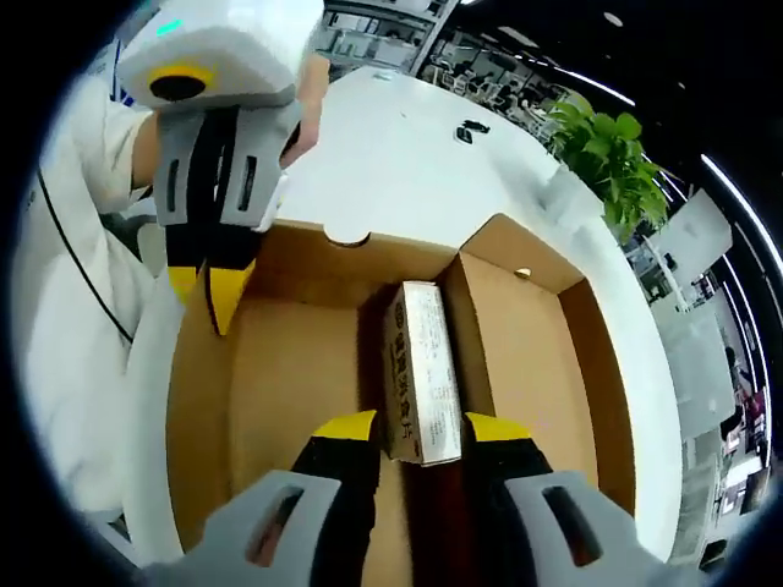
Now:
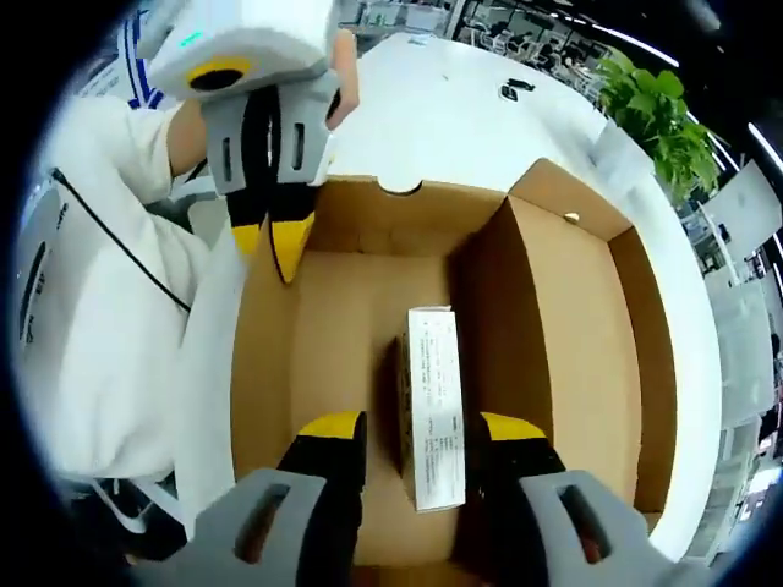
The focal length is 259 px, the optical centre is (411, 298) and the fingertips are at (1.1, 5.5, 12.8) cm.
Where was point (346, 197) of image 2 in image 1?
[292, 244]
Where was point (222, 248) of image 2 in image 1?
[163, 283]
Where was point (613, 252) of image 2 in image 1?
[563, 304]
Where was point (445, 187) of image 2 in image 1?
[394, 241]
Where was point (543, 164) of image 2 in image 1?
[497, 221]
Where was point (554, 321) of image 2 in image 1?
[502, 373]
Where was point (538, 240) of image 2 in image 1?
[488, 296]
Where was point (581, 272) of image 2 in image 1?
[532, 327]
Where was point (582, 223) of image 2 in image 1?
[534, 277]
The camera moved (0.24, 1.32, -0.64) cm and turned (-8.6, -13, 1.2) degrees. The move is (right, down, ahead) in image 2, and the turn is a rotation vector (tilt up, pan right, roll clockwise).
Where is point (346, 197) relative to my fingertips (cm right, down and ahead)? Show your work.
Same point in image 1: (292, 244)
Lens distortion: too large to triangulate
Estimated depth: about 15.8 cm
Right of the camera: about -4.2 cm
Down from the camera: about -6.7 cm
From the fingertips = (right, down, depth) - fingertips = (-4.2, -6.7, 15.8) - (1.1, 5.5, 12.8) = (-5.3, -12.2, 3.0) cm
If I closed now, would that point be between the fingertips? no
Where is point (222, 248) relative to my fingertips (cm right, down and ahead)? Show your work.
Same point in image 1: (163, 283)
Lens distortion: too large to triangulate
Estimated depth: about 21.0 cm
Right of the camera: about -19.5 cm
Down from the camera: about -5.1 cm
From the fingertips = (right, down, depth) - fingertips = (-19.5, -5.1, 21.0) - (1.1, 5.5, 12.8) = (-20.6, -10.6, 8.2) cm
If I closed now, would that point be between the fingertips? no
